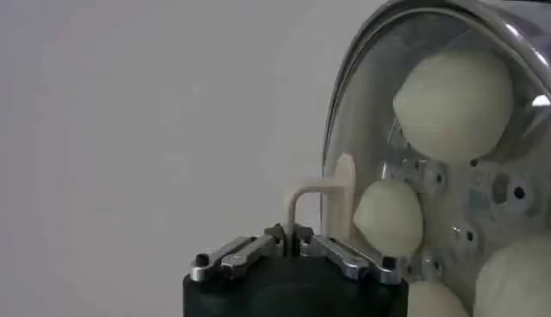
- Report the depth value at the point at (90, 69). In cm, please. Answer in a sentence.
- The distance between the camera and the point at (90, 69) comes out to 45.9 centimeters.
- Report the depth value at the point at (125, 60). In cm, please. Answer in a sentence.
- The distance between the camera and the point at (125, 60) comes out to 46.4 centimeters.
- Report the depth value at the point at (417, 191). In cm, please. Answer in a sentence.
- The distance between the camera and the point at (417, 191) comes out to 26.1 centimeters.
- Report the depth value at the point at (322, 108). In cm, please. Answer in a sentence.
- The distance between the camera and the point at (322, 108) comes out to 51.8 centimeters.
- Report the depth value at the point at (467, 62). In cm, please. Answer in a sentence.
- The distance between the camera and the point at (467, 62) comes out to 16.5 centimeters.
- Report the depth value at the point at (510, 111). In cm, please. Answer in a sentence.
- The distance between the camera and the point at (510, 111) comes out to 16.5 centimeters.
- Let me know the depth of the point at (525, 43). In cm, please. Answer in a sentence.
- The image puts the point at (525, 43) at a depth of 8.6 centimeters.
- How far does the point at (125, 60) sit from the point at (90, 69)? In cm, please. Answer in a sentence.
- The point at (125, 60) lies at a distance from the point at (90, 69) of about 5.6 centimeters.
